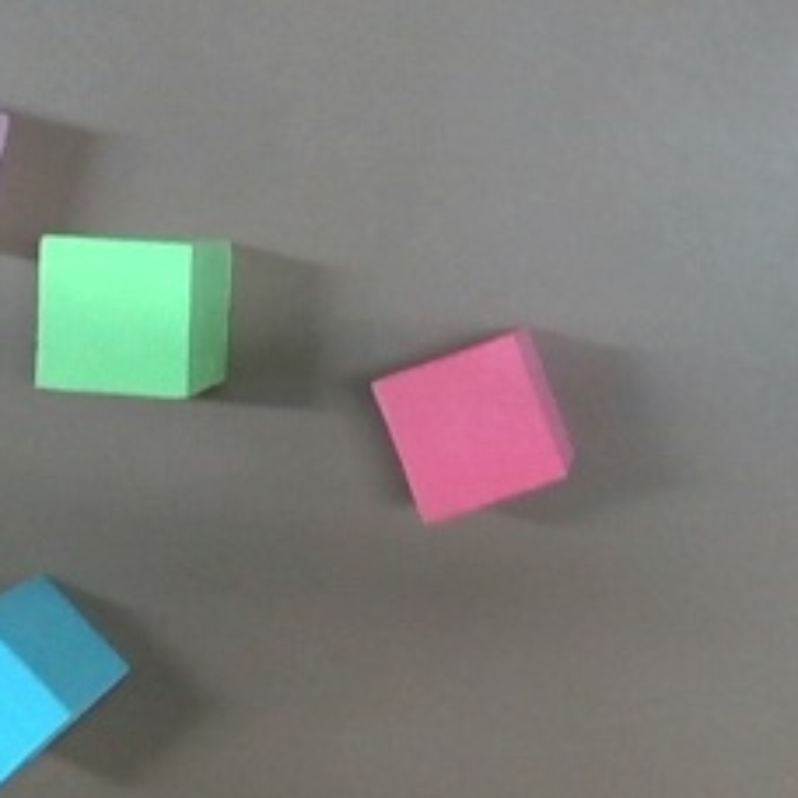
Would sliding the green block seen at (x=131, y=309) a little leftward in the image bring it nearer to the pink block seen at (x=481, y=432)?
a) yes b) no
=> b) no
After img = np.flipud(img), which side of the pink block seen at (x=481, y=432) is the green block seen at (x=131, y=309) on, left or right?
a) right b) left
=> b) left
